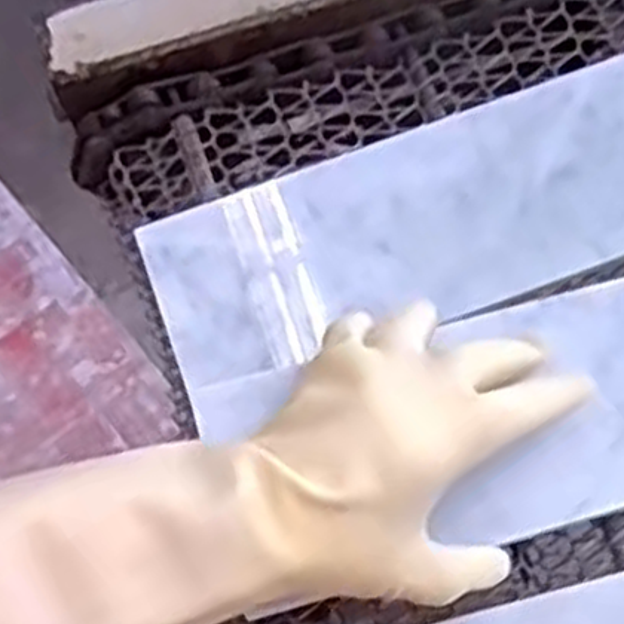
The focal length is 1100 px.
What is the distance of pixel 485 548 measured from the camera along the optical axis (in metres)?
0.457

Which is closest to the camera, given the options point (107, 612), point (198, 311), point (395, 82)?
point (107, 612)

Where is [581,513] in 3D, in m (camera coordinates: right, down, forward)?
(0.120, 0.089, 0.477)

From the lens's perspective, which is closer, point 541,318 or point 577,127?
point 541,318

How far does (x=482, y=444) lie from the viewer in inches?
16.89

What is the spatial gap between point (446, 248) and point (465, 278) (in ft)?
0.061

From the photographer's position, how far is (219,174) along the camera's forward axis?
0.602 m

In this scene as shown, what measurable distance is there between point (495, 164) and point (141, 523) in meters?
0.280

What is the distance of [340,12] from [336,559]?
33.6 cm

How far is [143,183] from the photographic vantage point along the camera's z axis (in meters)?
0.621

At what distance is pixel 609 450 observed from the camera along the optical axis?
0.488 meters

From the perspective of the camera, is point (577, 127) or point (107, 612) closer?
point (107, 612)

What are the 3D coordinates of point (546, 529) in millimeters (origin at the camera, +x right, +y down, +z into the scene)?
(103, 96, 475)

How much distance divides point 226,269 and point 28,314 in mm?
722

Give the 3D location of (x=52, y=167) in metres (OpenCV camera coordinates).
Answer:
(-0.330, -0.184, 1.457)

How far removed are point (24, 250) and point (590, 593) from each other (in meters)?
0.928

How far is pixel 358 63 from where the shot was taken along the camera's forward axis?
620 millimetres

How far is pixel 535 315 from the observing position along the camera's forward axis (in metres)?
0.513

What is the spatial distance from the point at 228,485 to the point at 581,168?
26.8cm

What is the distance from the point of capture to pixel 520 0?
0.620m

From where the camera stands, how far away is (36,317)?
1.223 m

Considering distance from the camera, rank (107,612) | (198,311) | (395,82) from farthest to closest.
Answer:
(395,82), (198,311), (107,612)

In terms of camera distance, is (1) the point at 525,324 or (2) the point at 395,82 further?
(2) the point at 395,82
